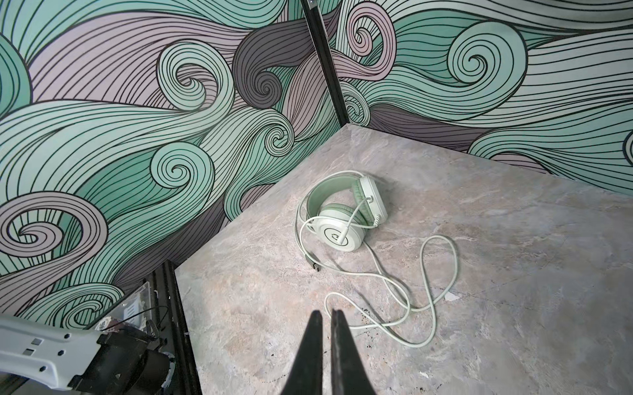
Input: If I'm looking through this camera, how far away is the mint-green headphones at column 342, row 219 in centimeters? No need to be exact. Just the number.
Output: 41
Input: Tell me how far into the scene the spot at column 189, row 69 sits, measured from the camera. Report lengths in centimeters. No need to be exact. Just the number.
Output: 54
Input: distance from camera to the spot at column 323, row 53 in centimeters? No need to be exact. Just the number.
Output: 72
Input: Can you tell how far the spot at column 425, row 372 is from the camera in centimeters? No need to be exact. Just the number.
Output: 31
Input: In this image, which is closer: the spot at column 511, row 113 or the spot at column 245, row 252?
Output: spot at column 511, row 113
Input: What depth would a depth sensor at the camera report for the spot at column 527, row 197 in centimeters? No need to be exact. Just the number.
Output: 42
Input: what is distance of the spot at column 495, row 52 to the camera
Report lengths in centimeters. No need to be exact. Just the number.
Output: 41
